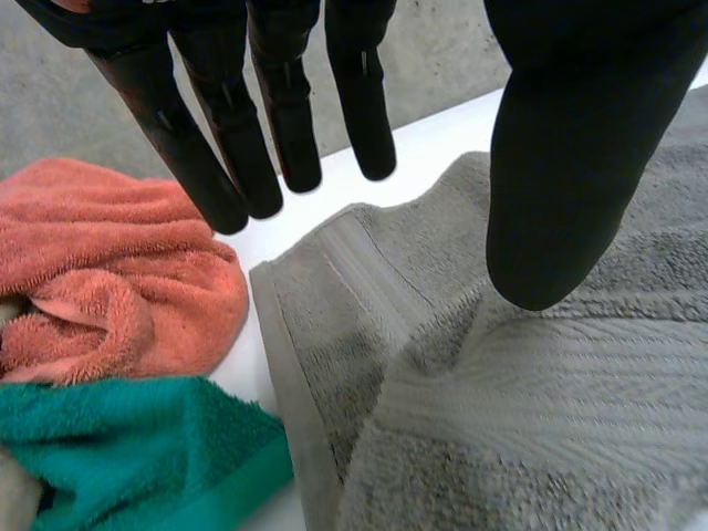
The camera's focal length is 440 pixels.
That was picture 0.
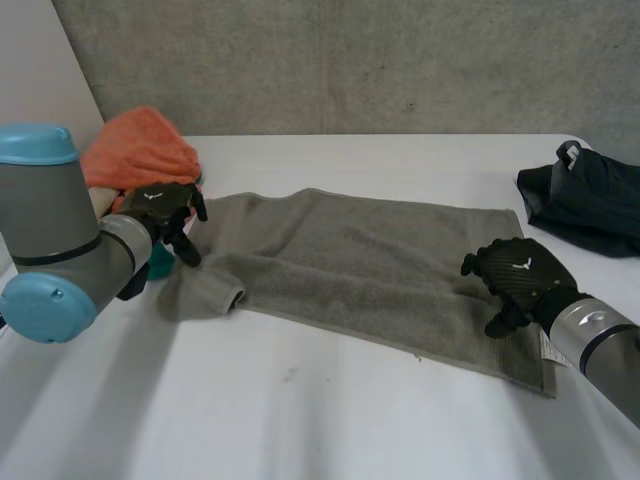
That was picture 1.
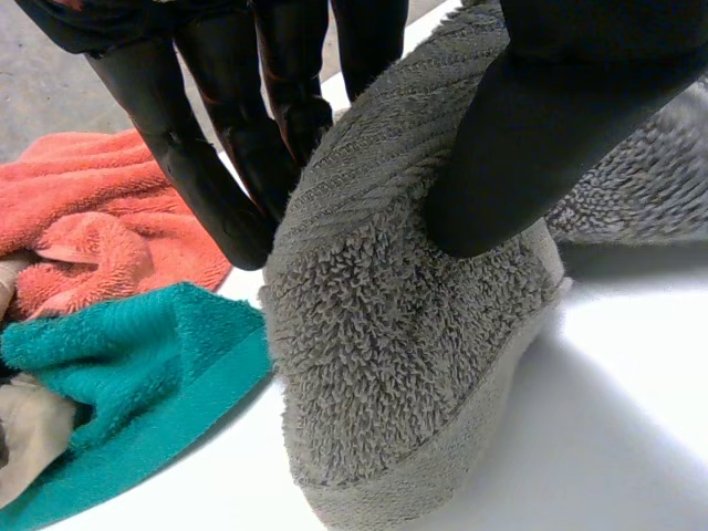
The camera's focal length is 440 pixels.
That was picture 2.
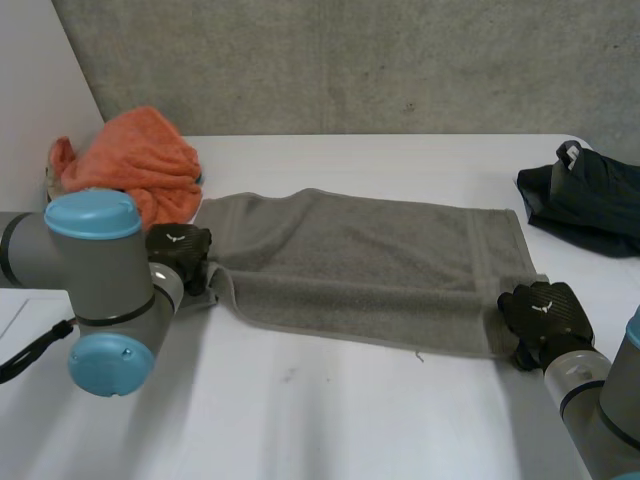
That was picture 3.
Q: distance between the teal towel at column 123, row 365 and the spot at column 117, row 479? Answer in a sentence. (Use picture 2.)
It's about 54 mm.
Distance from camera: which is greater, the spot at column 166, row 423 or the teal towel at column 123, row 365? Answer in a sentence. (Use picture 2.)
The teal towel at column 123, row 365 is farther.
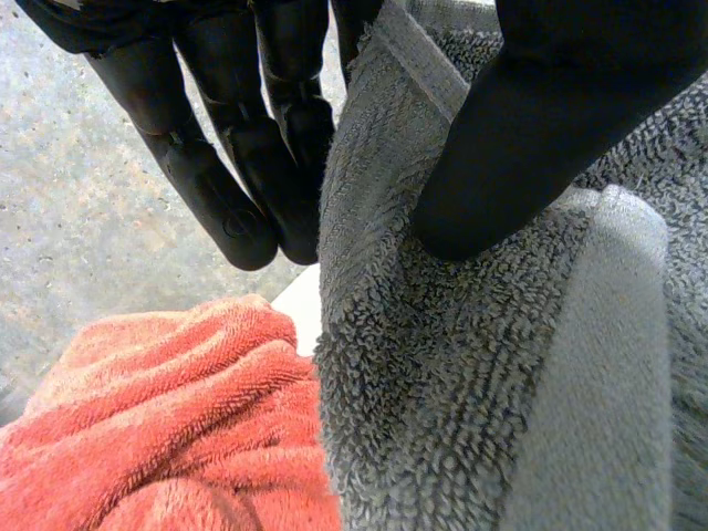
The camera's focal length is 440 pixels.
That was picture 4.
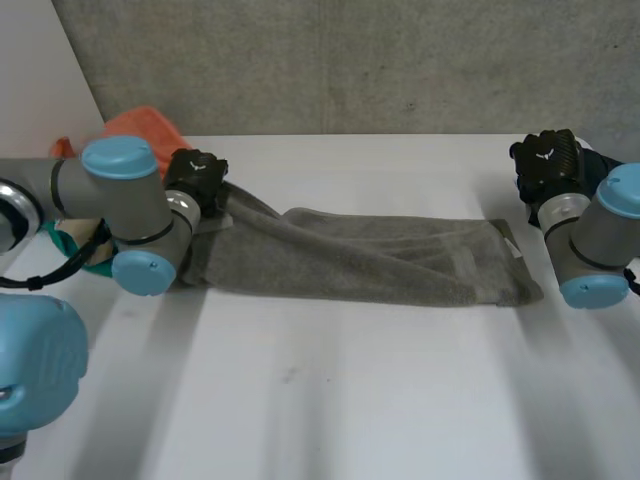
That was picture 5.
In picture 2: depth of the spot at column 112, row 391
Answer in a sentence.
I'd say 203 mm.
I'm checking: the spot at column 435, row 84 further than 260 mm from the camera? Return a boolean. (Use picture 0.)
True
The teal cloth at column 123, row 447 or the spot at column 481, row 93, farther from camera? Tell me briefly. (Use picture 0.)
Looks like the spot at column 481, row 93.
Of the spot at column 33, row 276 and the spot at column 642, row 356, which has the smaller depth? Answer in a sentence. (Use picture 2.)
The spot at column 642, row 356 sits closer.
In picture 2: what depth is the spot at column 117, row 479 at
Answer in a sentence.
It's about 188 mm away.
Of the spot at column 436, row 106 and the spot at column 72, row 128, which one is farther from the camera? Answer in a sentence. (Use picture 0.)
The spot at column 436, row 106 is the farther one.
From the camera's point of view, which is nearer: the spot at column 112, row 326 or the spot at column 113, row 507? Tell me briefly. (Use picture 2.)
The spot at column 113, row 507.
